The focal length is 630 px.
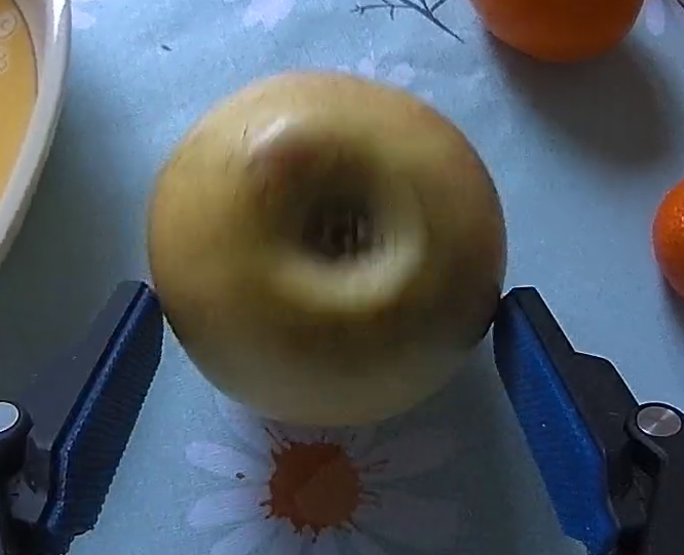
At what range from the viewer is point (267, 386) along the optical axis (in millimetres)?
106

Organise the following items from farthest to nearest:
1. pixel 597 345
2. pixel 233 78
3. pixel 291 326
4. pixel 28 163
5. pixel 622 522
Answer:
pixel 233 78 > pixel 597 345 > pixel 28 163 > pixel 291 326 > pixel 622 522

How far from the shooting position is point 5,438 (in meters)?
0.071

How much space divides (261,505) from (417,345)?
70mm

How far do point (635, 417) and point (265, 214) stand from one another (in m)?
0.062

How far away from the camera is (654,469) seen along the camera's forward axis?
7.2cm

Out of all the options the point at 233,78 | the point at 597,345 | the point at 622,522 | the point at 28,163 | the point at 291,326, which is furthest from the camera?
the point at 233,78

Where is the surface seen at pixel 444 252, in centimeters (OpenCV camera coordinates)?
(1.6, -0.4, 10.0)

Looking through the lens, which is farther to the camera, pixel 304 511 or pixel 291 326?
pixel 304 511

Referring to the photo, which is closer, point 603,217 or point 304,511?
point 304,511

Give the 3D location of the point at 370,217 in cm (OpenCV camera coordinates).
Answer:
(0.4, -0.9, 9.9)

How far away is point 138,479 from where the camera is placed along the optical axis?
14.7cm

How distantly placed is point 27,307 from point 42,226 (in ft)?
0.077

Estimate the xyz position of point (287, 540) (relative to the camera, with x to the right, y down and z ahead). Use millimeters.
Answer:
(-13, 64, 144)

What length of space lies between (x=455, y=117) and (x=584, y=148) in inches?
1.57

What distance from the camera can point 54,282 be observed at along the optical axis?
0.159 meters

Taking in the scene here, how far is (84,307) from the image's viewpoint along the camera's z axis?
15.8cm

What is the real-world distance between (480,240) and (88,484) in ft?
0.234

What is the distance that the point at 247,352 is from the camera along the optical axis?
0.331 feet

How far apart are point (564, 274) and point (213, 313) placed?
10.2 cm

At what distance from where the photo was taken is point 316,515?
14.6 centimetres

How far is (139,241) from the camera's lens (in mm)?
163

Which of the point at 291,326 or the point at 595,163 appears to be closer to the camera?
the point at 291,326
